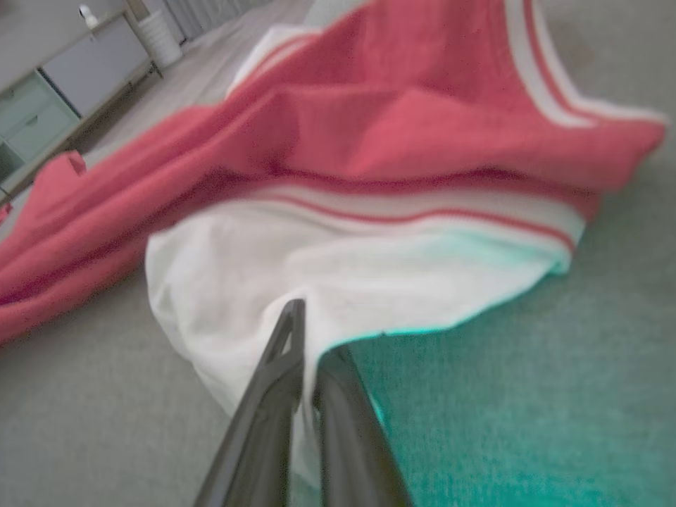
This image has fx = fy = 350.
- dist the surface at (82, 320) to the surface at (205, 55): 3037 millimeters.
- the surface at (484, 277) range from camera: 108 millimeters.
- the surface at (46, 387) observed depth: 148 millimeters.
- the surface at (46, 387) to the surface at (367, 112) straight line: 192 millimeters.
